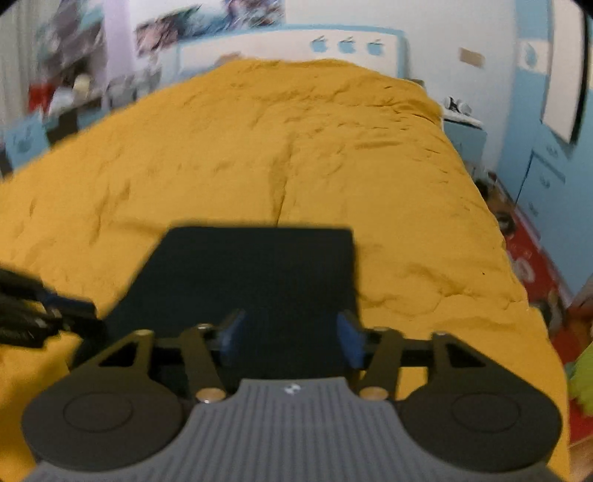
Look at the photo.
Depth comparison between point <463, 314> and point <90, 339>: which is farther?
Answer: point <463, 314>
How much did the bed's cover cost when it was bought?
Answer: The photo can't tell us what the cover cost.
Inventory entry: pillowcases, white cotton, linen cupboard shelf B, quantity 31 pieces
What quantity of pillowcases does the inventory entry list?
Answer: The entry lists 31 pieces.
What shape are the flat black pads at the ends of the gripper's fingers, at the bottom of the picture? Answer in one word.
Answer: Round
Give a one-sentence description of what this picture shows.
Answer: A robot gripper is in front of a bed with a yellow cover and a dark, flat item lying on it, in a bedroom with light blue furniture.
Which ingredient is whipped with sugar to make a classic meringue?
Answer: Egg whites
In terms of distance to the camera, which is greater: point <89, 121> or the yellow bedspread seen at <297, 148>?
Answer: point <89, 121>
